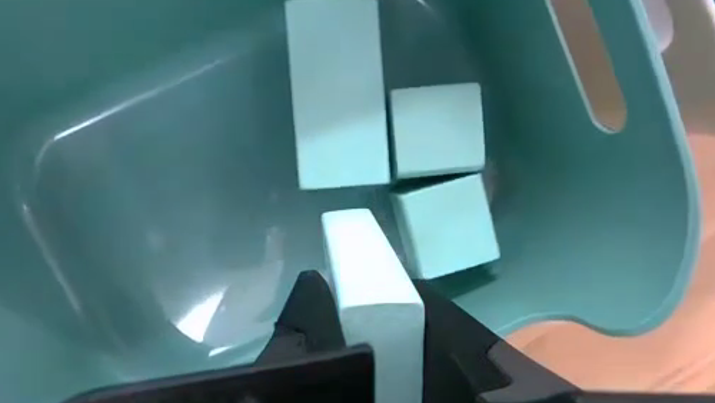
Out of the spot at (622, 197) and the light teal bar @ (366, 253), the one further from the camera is the spot at (622, 197).
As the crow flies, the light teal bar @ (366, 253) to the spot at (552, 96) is 82 mm.
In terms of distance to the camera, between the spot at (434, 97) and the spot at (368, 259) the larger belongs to the spot at (434, 97).
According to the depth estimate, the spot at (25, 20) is 123 mm from the camera.
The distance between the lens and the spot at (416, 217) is 154 mm.
